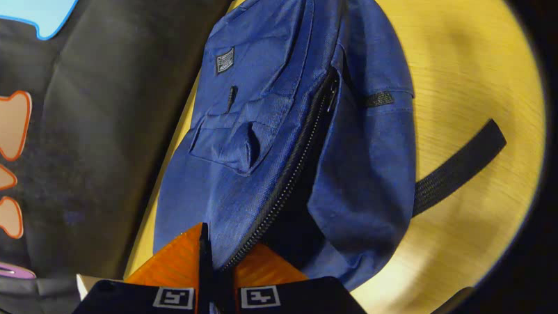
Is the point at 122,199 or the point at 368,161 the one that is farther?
the point at 122,199

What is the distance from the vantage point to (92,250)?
414 millimetres

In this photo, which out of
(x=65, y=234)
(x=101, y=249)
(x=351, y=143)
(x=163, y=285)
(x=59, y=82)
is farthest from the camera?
(x=101, y=249)

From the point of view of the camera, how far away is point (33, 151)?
0.774 feet

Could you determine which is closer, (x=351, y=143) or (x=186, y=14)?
(x=351, y=143)

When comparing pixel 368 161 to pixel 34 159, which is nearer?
pixel 368 161

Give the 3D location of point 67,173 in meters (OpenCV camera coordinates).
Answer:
(-0.439, 0.058, 0.313)

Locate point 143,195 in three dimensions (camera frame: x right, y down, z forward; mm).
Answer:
(-338, 125, 488)

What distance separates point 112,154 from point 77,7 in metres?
0.385

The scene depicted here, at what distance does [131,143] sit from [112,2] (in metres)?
0.370

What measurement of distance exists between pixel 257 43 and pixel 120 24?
33.0cm

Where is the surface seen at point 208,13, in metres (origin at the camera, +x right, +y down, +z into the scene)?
(-0.151, -0.405, 0.426)

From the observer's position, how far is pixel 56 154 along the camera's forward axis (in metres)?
0.281

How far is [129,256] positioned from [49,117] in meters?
0.534

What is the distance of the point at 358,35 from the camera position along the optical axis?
19.2cm

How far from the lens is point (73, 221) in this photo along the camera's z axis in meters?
0.361

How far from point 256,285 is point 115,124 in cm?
45.0

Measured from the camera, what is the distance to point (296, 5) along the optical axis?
188mm

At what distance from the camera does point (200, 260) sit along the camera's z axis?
0.093 metres

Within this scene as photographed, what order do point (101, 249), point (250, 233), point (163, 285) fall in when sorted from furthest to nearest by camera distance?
point (101, 249)
point (250, 233)
point (163, 285)

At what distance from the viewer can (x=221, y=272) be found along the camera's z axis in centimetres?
8.7

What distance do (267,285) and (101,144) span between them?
18.17 inches

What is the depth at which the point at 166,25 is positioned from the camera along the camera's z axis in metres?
0.363
